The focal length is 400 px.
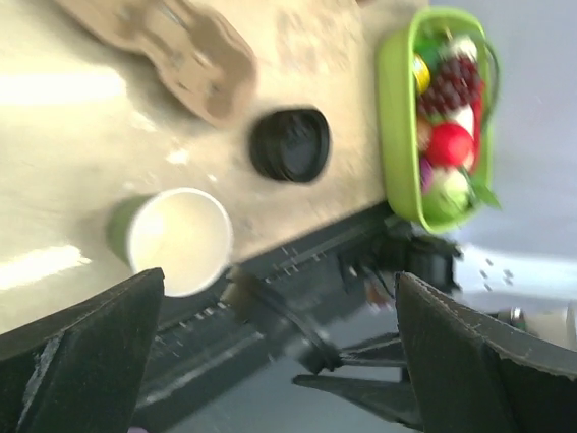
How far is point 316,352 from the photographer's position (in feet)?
0.761

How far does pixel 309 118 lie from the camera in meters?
0.479

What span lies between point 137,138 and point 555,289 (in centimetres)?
52.1

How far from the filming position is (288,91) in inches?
20.50

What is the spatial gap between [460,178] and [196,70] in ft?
1.514

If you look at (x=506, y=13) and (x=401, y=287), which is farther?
(x=506, y=13)

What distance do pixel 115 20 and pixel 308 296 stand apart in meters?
0.410

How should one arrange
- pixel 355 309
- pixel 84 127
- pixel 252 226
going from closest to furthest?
pixel 84 127, pixel 252 226, pixel 355 309

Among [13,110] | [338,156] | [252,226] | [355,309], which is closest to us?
[13,110]

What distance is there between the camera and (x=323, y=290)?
594mm

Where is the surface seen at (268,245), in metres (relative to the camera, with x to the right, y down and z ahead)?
(-0.026, 0.038, 0.524)

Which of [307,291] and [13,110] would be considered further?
[307,291]

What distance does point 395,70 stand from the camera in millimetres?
590

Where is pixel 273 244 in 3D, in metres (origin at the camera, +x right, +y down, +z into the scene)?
(-0.020, 0.037, 0.529)

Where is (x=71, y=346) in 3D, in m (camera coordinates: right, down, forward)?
(-0.048, 0.029, 0.089)

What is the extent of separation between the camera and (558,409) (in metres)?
0.056

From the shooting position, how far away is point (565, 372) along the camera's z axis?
0.188ft

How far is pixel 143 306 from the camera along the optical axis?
0.130 meters

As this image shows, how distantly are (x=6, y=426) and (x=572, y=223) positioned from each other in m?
0.852

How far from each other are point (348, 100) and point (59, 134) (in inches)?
15.70

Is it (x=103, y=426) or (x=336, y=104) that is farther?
(x=336, y=104)

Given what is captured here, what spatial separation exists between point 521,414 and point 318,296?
20.88 inches

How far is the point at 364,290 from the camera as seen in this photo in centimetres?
66.1
